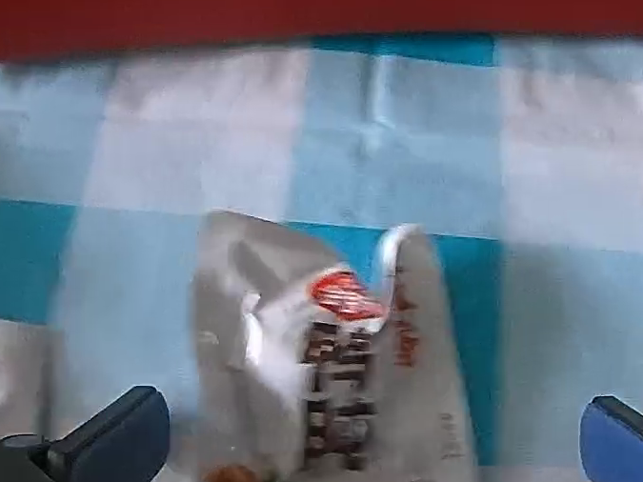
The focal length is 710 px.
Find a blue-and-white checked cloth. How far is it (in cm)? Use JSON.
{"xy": [589, 188], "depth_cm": 18.5}
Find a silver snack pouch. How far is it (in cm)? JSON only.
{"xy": [334, 446], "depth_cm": 13.5}
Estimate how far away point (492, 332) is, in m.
0.167
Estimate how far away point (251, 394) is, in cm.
13.8
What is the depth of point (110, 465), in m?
0.111
